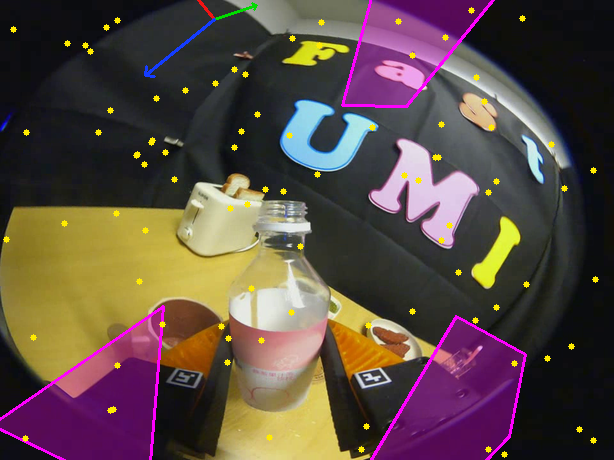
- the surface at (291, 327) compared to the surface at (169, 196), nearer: the surface at (291, 327)
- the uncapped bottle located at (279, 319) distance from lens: 93 millimeters
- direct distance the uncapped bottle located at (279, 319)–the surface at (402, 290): 668 millimeters
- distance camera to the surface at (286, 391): 96 millimeters
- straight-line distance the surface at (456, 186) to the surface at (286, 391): 764 millimeters
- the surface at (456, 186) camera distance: 569 millimeters
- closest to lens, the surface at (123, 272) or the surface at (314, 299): the surface at (314, 299)
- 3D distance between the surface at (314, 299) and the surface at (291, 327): 20 millimeters
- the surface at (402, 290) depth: 637 millimeters
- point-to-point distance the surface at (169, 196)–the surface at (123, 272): 748 millimeters
